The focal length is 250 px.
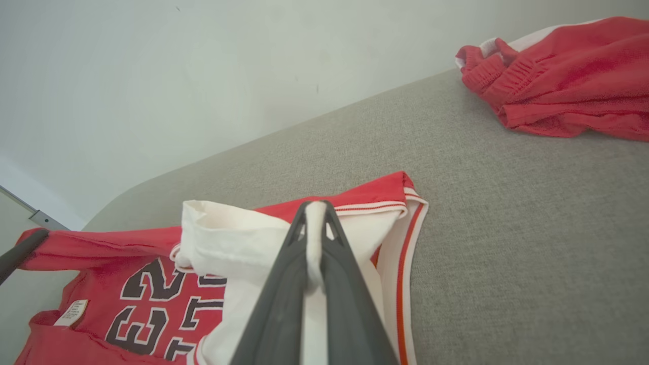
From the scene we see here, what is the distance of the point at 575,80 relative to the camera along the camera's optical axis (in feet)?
0.55

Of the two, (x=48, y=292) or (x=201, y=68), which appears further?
(x=201, y=68)

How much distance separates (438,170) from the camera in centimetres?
20.0

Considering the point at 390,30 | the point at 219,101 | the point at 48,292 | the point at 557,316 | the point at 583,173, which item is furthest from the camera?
the point at 219,101

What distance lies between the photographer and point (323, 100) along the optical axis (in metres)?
0.55

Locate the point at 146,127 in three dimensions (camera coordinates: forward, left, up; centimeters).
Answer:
(64.5, 47.2, 19.6)

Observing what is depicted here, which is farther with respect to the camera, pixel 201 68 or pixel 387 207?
pixel 201 68

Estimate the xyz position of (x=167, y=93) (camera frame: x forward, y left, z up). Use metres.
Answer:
(0.578, 0.372, 0.256)

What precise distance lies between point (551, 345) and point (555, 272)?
0.04 m

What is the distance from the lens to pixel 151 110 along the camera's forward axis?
24.05 inches

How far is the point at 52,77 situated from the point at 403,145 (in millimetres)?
870

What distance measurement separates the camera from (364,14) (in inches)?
17.24

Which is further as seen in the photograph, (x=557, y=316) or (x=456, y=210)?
(x=456, y=210)

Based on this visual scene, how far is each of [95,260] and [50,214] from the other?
1.09 m

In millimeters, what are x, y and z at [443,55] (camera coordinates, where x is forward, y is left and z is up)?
(461, -225, 277)

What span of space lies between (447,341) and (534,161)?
0.453 ft

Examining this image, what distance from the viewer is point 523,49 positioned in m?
0.23

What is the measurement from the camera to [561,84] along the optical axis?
170mm

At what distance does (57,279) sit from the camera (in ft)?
1.18

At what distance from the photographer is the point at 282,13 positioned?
452 millimetres

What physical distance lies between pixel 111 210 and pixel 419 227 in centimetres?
60.4

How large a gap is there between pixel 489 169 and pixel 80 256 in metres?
0.42

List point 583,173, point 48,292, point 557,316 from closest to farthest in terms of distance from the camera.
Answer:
1. point 557,316
2. point 583,173
3. point 48,292
